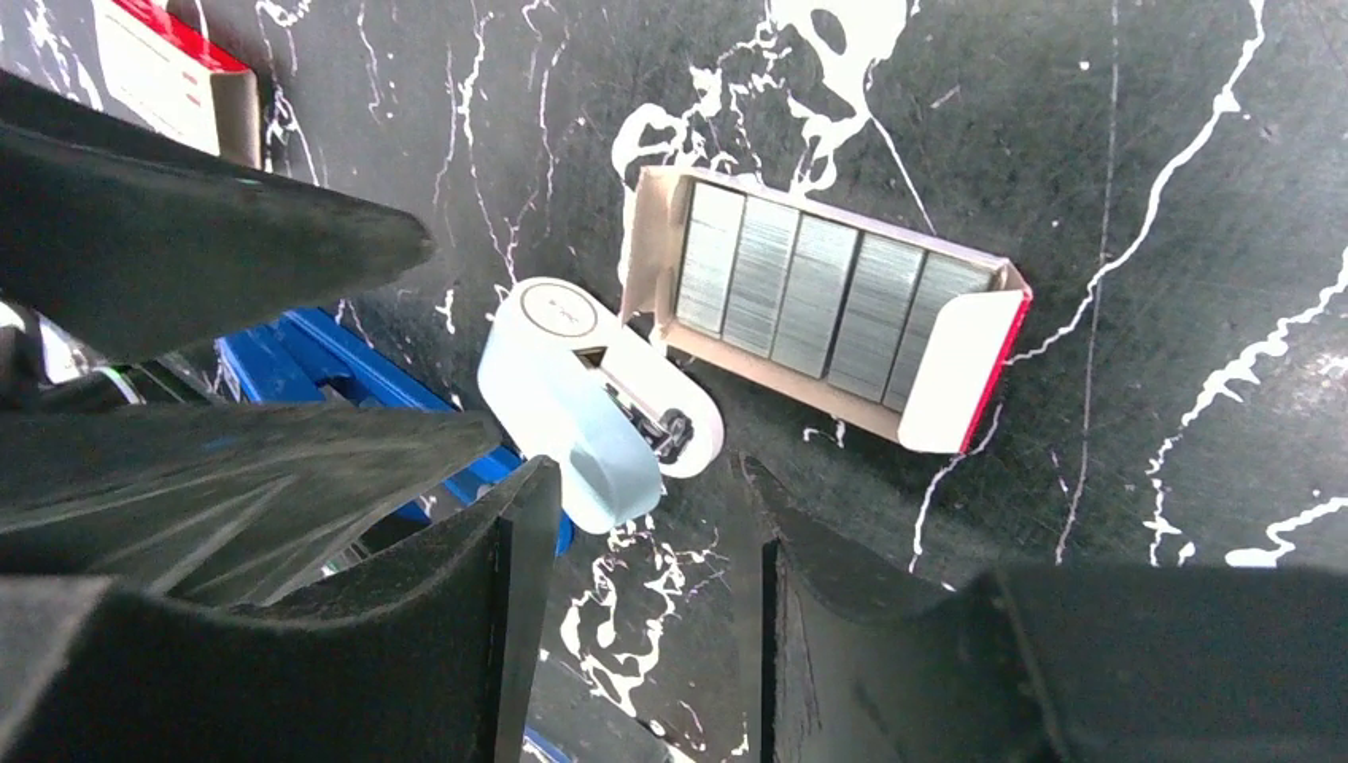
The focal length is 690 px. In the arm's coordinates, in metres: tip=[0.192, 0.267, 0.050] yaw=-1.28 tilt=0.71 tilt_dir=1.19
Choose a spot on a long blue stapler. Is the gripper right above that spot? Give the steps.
Long blue stapler: at (296, 361)
Where the gripper would land: (722, 405)
Error right in the picture: about -0.168 m
Error up in the picture: about -0.021 m (as if seen from straight overhead; perspective puts the point's pixel above the landing spot)
Picture right, in the arm's axes = (cos(yaw), sin(yaw)) = (cos(-1.28), sin(-1.28)) = (0.287, -0.958)
Picture up, in the arm's axes = (-sin(yaw), cos(yaw)) = (0.958, 0.287)
Move = error right * picture right + error up * picture up = -0.168 * (0.287, -0.958) + (-0.021) * (0.958, 0.287) = (-0.068, 0.155) m
Goal = tip + move = (0.192, 0.267) + (-0.068, 0.155) = (0.124, 0.422) m
Distance to move = sqrt((-0.068)^2 + 0.155^2) = 0.169 m
Lined up (within 0.02 m)? 0.169 >= 0.02, so no
